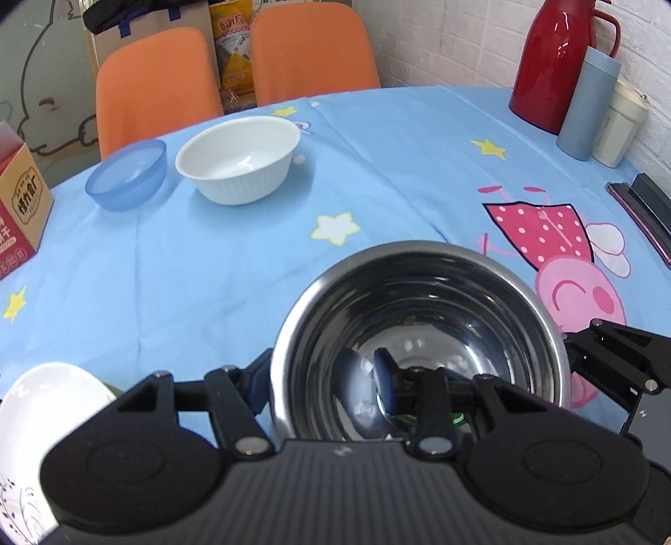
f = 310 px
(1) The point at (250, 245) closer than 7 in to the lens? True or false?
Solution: false
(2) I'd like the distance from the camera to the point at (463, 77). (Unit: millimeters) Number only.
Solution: 666
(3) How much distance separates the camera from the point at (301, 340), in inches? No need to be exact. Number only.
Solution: 5
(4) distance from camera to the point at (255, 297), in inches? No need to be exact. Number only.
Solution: 8
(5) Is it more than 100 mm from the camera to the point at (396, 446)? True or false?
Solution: false
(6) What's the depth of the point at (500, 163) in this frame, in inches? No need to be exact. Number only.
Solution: 13
